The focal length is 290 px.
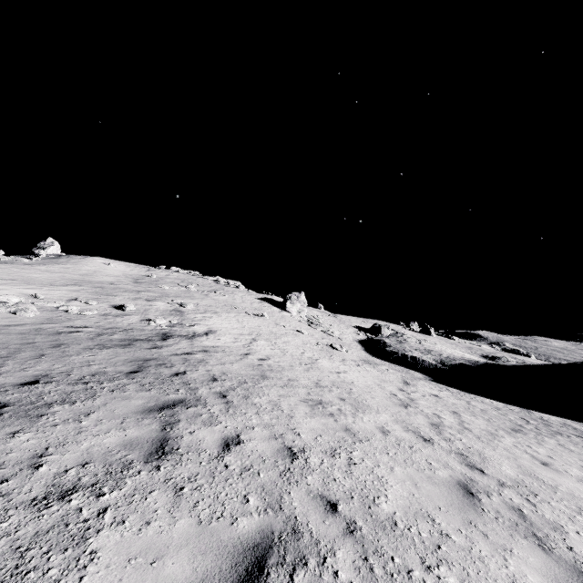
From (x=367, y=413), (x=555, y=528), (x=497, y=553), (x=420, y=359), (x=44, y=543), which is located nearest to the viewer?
(x=44, y=543)

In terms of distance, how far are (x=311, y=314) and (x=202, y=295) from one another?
14932 millimetres

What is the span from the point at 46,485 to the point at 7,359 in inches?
256

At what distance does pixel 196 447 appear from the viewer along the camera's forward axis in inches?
189

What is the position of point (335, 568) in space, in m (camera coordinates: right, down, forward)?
(0.45, 2.81, 2.95)

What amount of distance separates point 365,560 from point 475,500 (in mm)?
2880

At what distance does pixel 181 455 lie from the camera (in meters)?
4.50

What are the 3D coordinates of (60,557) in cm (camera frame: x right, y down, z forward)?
(-209, 241, 263)

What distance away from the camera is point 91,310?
16.8 metres

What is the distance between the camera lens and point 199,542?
9.93 ft

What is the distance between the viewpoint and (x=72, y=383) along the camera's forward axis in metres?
6.67

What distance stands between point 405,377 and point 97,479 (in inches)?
799

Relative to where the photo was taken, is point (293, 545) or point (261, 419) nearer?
point (293, 545)

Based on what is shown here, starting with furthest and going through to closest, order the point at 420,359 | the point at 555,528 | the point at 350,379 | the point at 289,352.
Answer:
1. the point at 420,359
2. the point at 289,352
3. the point at 350,379
4. the point at 555,528

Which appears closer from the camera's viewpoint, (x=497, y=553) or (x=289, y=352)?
(x=497, y=553)

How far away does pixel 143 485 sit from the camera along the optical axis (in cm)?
373

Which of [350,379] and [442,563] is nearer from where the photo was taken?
[442,563]

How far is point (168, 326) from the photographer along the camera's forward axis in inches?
690

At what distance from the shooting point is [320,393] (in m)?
9.65

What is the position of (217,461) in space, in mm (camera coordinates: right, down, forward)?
(-1148, 2627, 4508)

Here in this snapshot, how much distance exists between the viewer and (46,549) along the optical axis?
2.69m

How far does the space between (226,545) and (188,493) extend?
3.05 feet

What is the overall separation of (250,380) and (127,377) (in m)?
3.56
